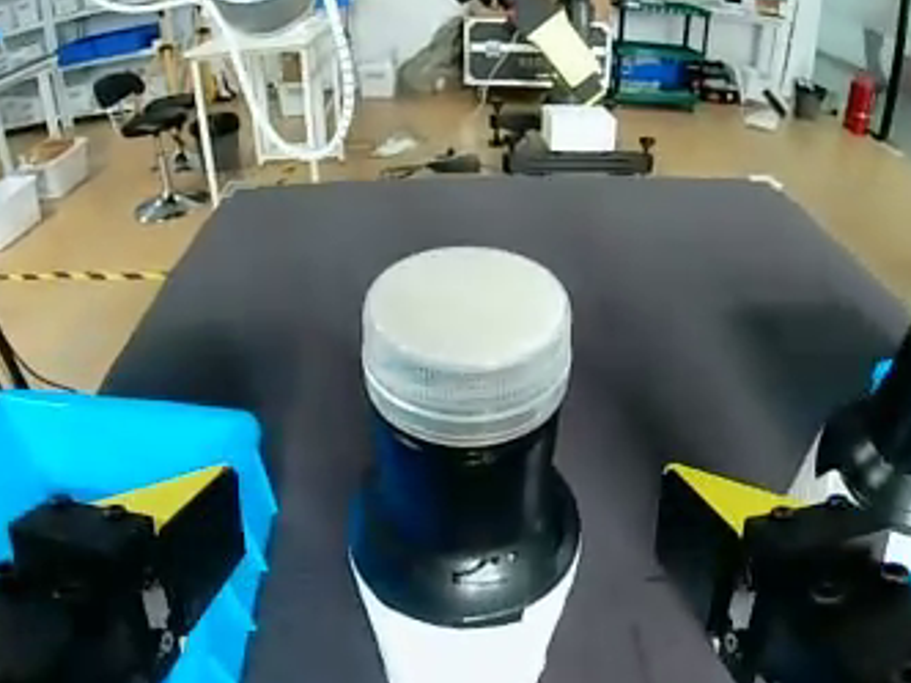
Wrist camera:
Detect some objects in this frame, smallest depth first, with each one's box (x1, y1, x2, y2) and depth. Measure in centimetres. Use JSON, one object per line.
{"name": "black office chair", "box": [93, 71, 209, 222], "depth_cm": 217.7}
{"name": "white box", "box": [541, 104, 617, 154], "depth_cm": 245.4}
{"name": "white storage bin", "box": [25, 137, 91, 200], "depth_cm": 246.2}
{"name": "black trash can", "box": [209, 112, 241, 173], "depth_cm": 250.3}
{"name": "red fire extinguisher", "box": [842, 74, 878, 137], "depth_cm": 356.8}
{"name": "white box", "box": [357, 63, 398, 99], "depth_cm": 392.5}

